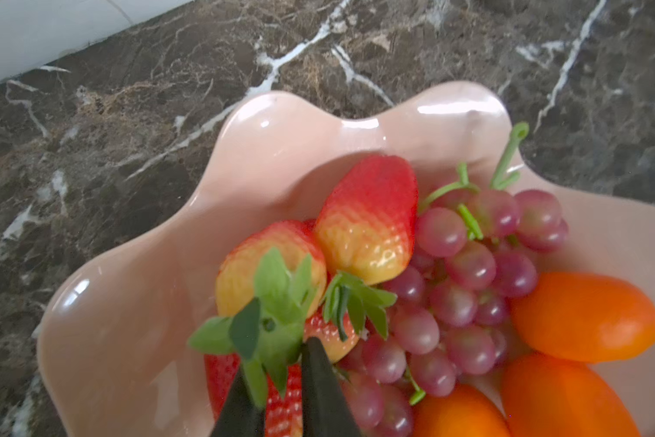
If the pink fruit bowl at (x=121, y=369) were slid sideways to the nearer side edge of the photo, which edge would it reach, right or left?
Left
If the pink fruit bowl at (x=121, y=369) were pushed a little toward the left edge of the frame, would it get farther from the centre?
Yes
